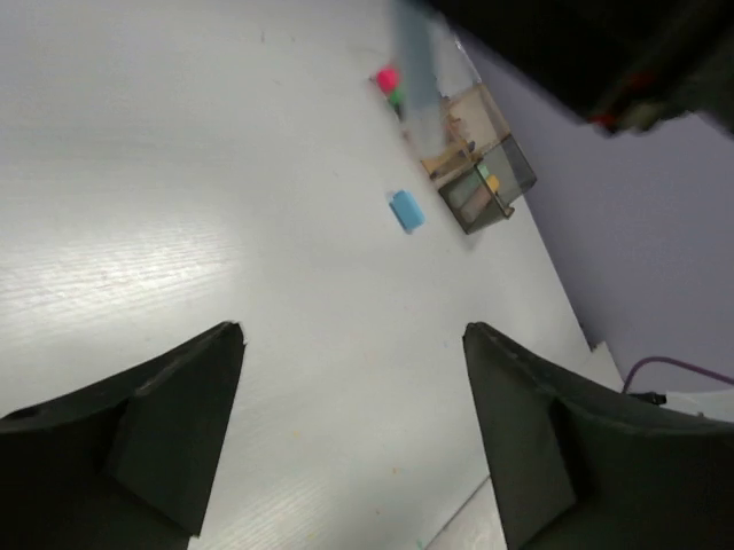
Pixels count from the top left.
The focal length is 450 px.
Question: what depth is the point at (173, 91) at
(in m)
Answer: 0.354 m from the camera.

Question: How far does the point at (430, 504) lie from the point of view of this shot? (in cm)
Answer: That's 39.8 cm.

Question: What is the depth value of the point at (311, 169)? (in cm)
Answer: Estimated at 43.3 cm.

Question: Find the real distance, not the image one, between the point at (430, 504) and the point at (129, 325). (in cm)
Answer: Roughly 29.3 cm.

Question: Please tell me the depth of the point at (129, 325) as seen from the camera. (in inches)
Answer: 10.9 in, roughly.

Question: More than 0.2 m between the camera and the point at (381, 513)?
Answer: Yep.

